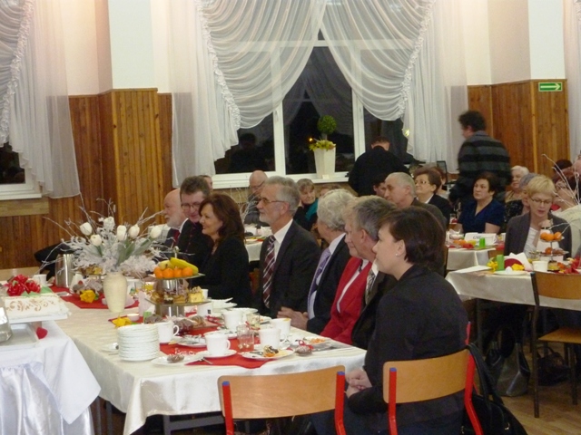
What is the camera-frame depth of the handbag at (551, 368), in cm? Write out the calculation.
Edge pixels: (548, 347), (548, 386)
True span across the line of sight ≈ 24.8 cm
Apparent span = 386 − 347 = 39 px
Focal length ≈ 1120 px
Distance = focal length × true span / apparent span = 1120 × 24.8 / 39 = 712.2 cm
